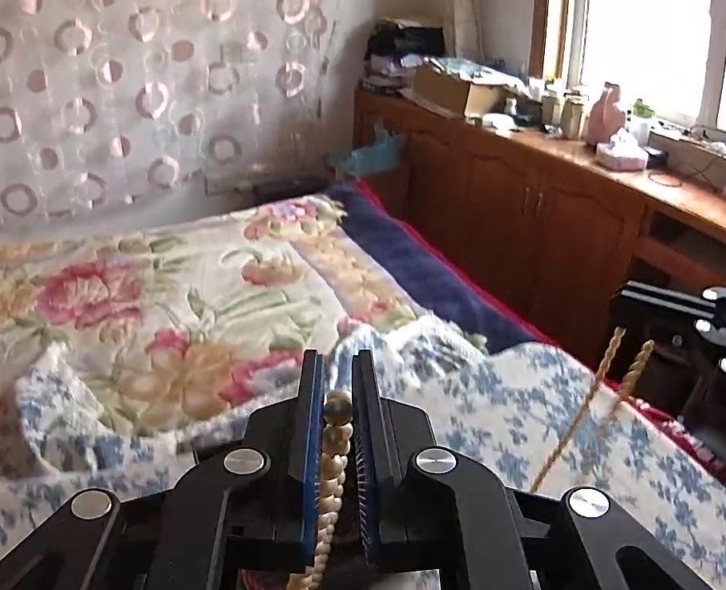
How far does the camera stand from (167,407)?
78.5 centimetres

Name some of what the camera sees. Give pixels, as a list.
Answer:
- necklace (332,488)

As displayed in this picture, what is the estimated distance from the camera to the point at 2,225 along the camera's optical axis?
1.657 meters

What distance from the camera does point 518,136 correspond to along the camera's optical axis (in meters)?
1.586

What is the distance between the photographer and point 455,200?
1.872 m

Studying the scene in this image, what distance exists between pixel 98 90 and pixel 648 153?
80.73 inches

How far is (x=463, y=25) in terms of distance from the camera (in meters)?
1.935

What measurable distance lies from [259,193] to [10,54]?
1.277 m

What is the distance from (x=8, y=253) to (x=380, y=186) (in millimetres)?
1417

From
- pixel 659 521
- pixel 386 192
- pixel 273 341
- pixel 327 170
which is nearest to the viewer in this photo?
pixel 659 521

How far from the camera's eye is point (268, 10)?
1813 mm

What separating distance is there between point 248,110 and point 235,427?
65.08 inches

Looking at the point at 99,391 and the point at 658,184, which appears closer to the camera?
the point at 99,391

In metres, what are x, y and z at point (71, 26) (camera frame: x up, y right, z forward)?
(1.006, -1.120, 1.442)

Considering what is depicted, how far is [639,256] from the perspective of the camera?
1.264m

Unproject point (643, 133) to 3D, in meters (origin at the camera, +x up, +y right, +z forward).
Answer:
(0.528, 0.980, 1.438)

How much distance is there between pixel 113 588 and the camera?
0.056m

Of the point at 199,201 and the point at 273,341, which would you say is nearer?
the point at 273,341
